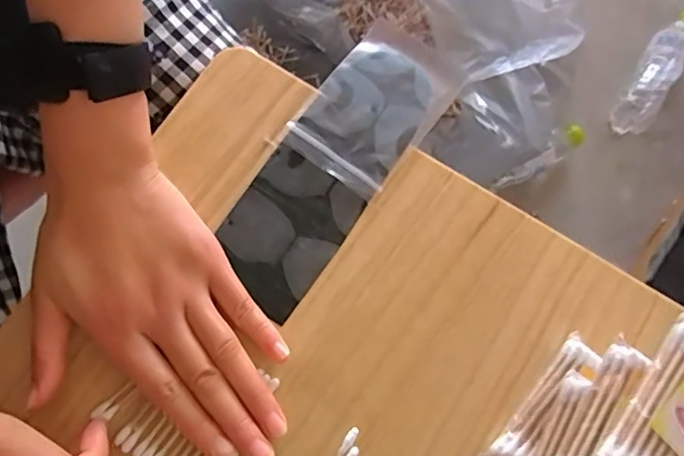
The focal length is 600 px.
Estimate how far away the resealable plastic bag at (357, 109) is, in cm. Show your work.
Endpoints: (424, 45), (321, 169)
Real size ≈ 9.5 cm
Size in the image = √((424 − 321)² + (169 − 45)²) = 161 px
Depth = focal length × real size ÷ size in the image = 600 × 9.5 ÷ 161 = 35.4 cm
